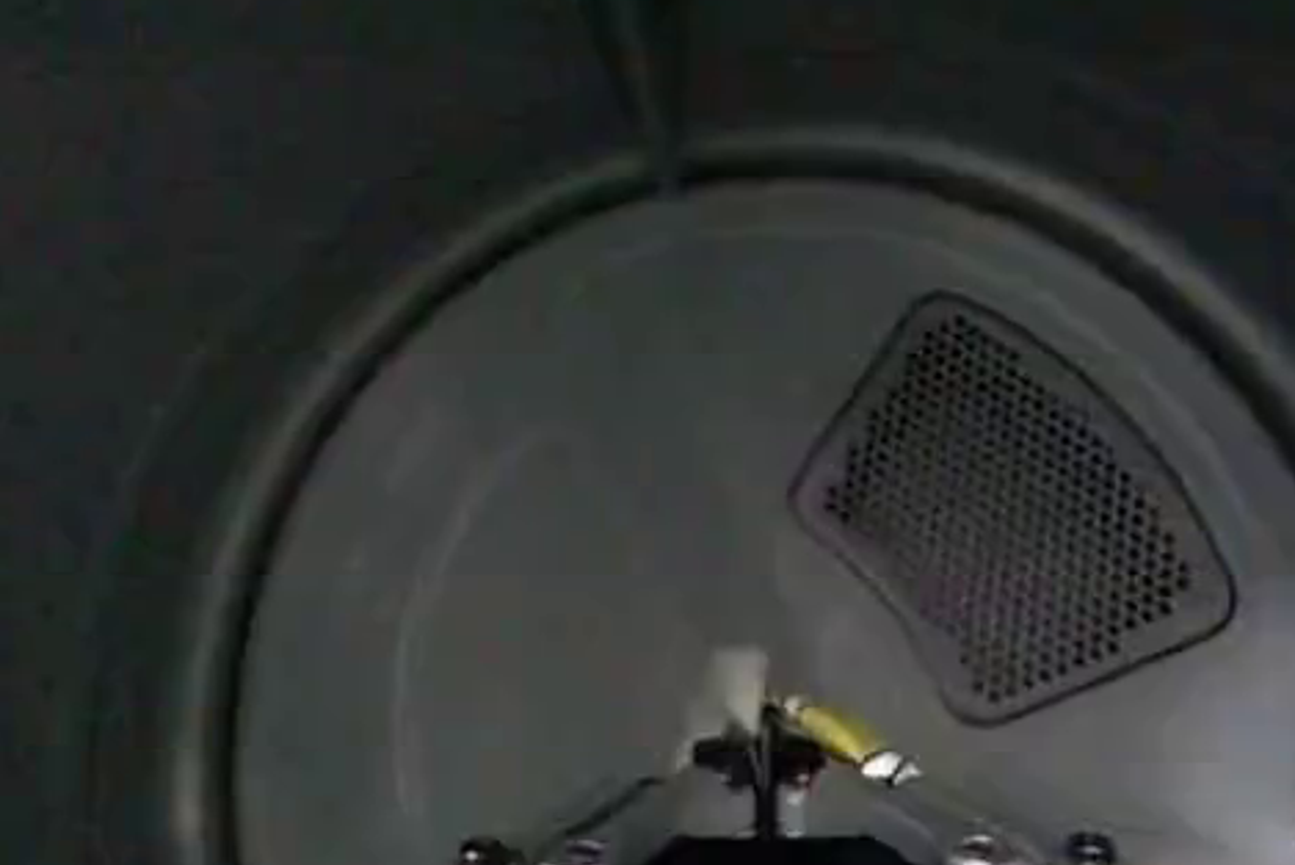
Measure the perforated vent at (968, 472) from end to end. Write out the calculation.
True size ≈ 19.2 cm
Opposite edges: (879, 358), (1122, 670)
Size in pixels = √((1122 − 879)² + (670 − 358)²) = 395 px
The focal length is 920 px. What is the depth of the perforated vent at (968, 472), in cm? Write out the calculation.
Distance from the camera = focal length × true size / size in pixels = 920 × 19.2 / 395 = 44.7 cm
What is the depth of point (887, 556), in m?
0.465
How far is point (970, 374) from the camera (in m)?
0.456
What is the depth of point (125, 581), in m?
0.420
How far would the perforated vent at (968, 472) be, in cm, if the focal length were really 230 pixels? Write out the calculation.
Distance from the camera = focal length × true size / size in pixels = 230 × 19.2 / 395 = 11.2 cm
